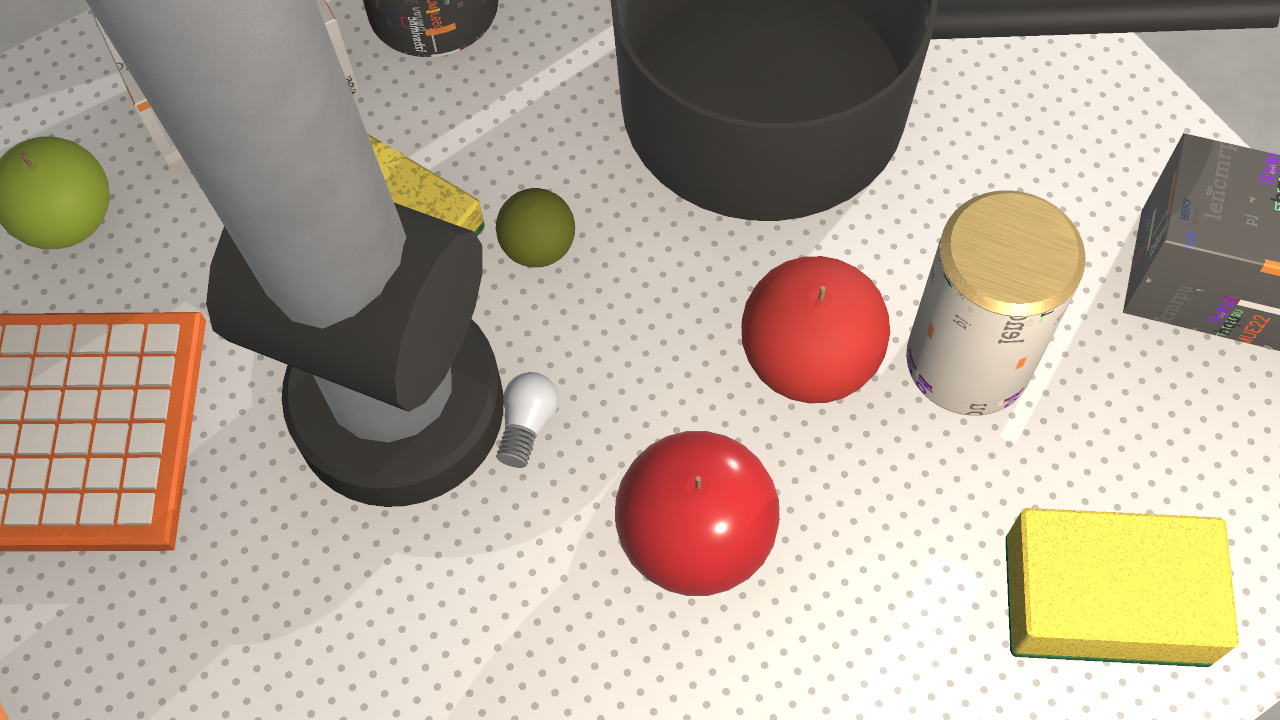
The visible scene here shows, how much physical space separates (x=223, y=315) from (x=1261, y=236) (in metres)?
0.49

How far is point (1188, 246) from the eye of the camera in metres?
0.74

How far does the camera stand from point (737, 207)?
2.733ft

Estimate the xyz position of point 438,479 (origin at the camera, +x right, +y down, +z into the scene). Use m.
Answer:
(-0.100, 0.059, 0.755)

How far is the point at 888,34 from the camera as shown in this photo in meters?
0.88

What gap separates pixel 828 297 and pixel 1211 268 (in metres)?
0.19

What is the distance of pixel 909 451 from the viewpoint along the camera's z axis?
783mm

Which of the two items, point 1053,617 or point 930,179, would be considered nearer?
point 1053,617

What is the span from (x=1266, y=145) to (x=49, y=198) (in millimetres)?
1614

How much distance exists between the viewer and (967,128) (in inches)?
34.09

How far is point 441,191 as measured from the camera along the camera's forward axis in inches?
32.37

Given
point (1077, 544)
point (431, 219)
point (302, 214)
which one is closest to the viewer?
point (302, 214)

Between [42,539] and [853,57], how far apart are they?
51.4 centimetres

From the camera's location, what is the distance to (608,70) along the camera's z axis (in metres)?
0.89

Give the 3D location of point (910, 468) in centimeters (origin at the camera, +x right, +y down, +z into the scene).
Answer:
(13.9, 5.6, 77.9)

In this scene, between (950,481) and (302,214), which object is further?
(950,481)

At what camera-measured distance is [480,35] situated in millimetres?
891
